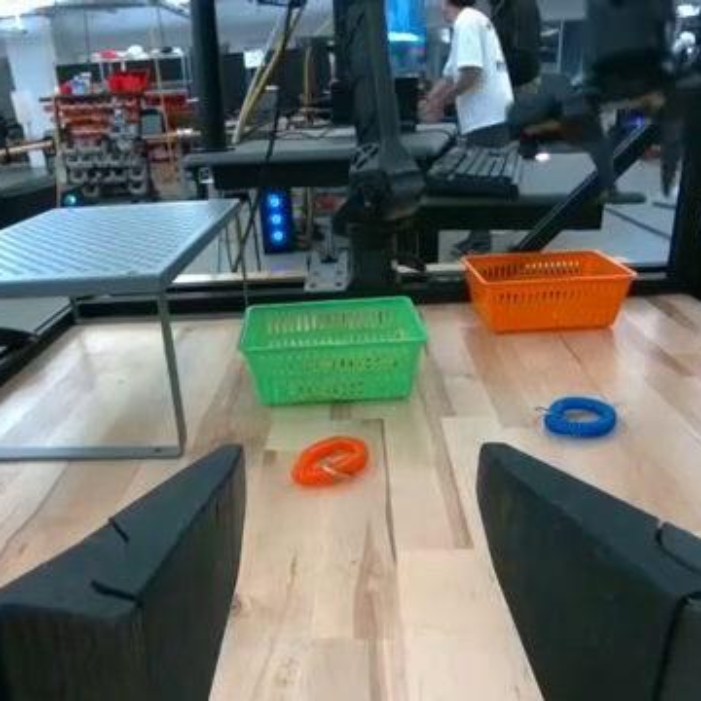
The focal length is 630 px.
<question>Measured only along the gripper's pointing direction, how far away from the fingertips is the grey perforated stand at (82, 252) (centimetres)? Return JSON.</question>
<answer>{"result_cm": 38.2}</answer>
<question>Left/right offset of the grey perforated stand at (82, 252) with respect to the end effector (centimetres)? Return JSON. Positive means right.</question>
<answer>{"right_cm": -18.3}</answer>
